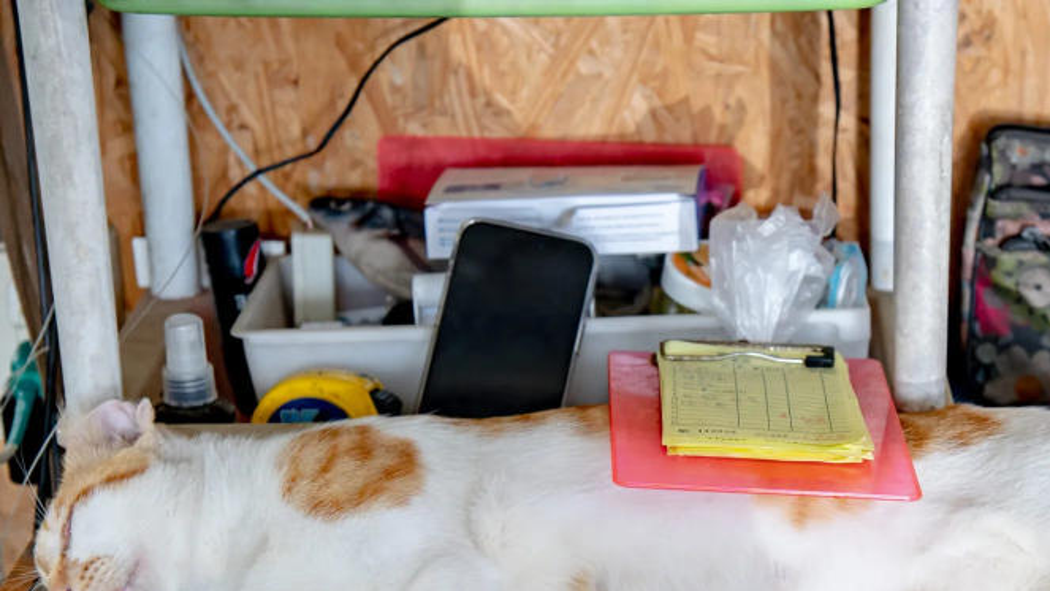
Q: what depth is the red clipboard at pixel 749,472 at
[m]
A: 0.930 metres
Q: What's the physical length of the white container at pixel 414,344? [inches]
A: 12.9 inches
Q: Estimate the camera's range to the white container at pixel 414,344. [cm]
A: 109.5 centimetres
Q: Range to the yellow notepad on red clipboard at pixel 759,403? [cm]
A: 98.2 centimetres
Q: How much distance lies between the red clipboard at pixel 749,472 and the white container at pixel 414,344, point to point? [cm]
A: 24.8 centimetres
